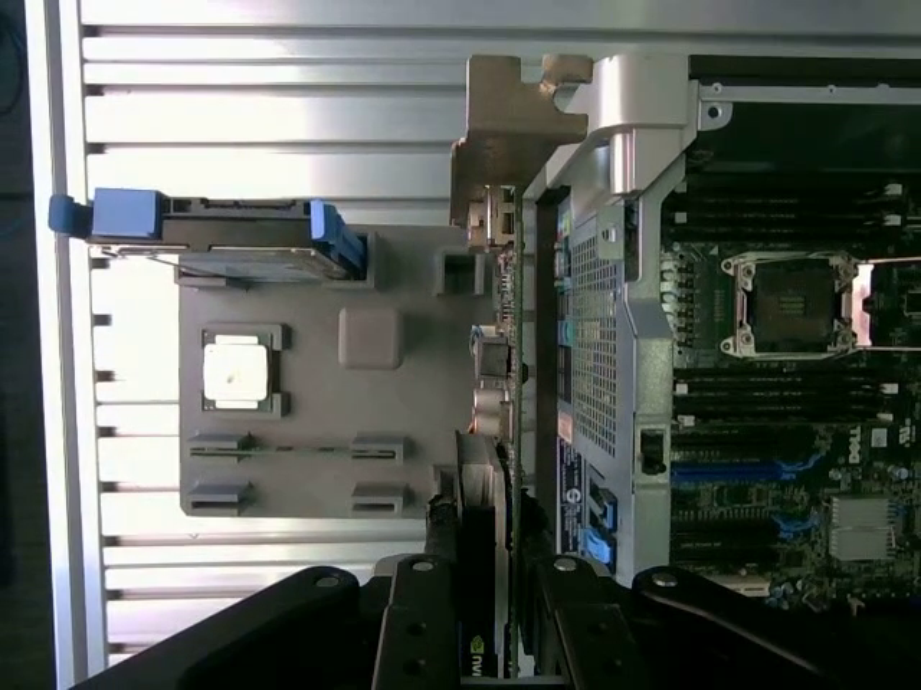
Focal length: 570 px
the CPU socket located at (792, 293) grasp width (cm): 8
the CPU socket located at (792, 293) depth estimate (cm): 39
